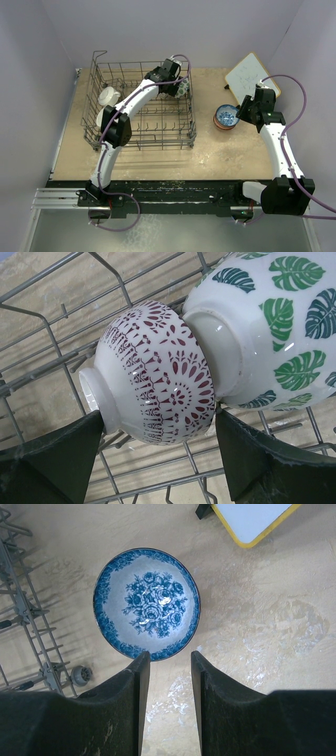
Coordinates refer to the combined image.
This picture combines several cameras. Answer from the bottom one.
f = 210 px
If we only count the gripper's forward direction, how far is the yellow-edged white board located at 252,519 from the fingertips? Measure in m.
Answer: approx. 0.162 m
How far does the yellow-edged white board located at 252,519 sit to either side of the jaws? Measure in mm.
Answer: right: 93 mm
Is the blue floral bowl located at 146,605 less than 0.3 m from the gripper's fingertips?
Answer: yes
